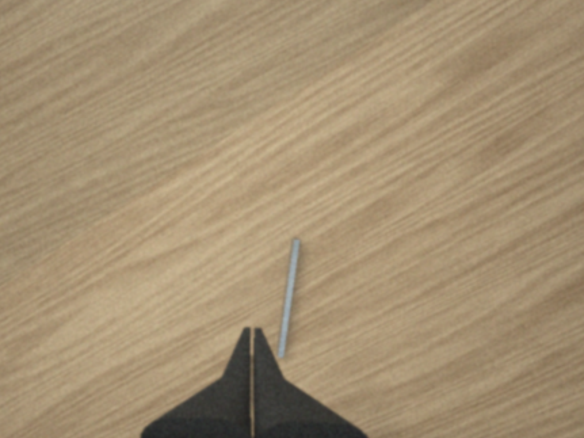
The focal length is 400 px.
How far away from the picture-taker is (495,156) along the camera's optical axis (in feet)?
0.664

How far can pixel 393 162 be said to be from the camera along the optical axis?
20.1cm

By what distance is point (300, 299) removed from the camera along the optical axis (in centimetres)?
22.0

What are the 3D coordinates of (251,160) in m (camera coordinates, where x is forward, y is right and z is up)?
(0.197, -0.021, 0.029)

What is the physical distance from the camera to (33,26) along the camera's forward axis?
17.5 centimetres

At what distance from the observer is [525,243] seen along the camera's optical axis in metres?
0.215

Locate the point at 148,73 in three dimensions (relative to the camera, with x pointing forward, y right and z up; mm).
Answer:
(184, -70, 70)

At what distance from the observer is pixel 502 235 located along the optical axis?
0.214 m

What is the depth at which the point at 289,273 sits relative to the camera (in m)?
0.210

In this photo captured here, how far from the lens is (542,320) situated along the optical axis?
228 millimetres

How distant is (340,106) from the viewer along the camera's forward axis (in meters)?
0.192
